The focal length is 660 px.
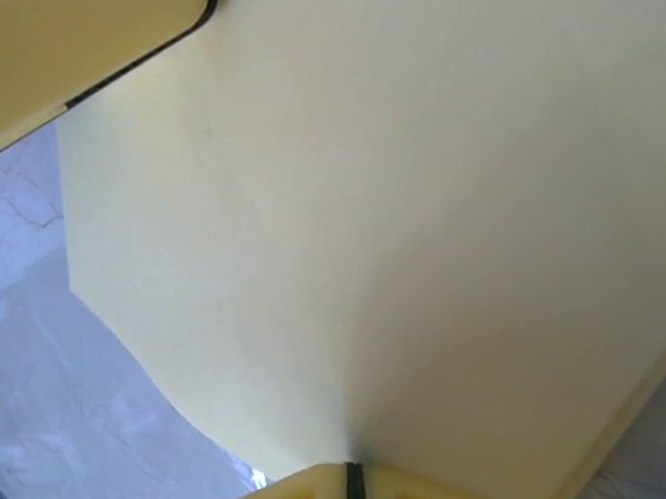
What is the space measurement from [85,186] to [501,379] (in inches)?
3.15

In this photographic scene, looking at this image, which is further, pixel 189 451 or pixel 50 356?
pixel 50 356

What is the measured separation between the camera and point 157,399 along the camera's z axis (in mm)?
129

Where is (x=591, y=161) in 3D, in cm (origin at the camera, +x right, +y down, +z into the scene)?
(2.1, -0.7, 5.4)

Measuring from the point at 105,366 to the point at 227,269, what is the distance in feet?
0.197

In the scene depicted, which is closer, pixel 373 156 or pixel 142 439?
pixel 373 156

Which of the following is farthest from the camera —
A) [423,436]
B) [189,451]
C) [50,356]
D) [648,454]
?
[50,356]

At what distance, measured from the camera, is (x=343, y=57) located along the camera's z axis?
0.067m

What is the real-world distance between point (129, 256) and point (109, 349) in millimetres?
31

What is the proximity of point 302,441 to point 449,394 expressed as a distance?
3.3 cm

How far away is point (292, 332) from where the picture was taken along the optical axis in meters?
0.091

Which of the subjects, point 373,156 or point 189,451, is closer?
point 373,156

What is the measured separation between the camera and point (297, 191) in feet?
0.259

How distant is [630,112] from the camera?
0.050 m

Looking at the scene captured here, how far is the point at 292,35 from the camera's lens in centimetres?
7.0

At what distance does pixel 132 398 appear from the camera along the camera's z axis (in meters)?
0.137

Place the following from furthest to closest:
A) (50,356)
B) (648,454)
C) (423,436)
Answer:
(50,356) → (423,436) → (648,454)

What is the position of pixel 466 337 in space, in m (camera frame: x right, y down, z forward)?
(0.014, 0.010, 0.070)

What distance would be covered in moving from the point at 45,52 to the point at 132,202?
0.049 metres

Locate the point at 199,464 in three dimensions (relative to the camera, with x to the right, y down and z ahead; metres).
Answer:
(-0.026, 0.042, 0.127)

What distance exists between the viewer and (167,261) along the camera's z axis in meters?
0.106

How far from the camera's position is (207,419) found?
0.118 m

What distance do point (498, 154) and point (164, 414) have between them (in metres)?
0.095
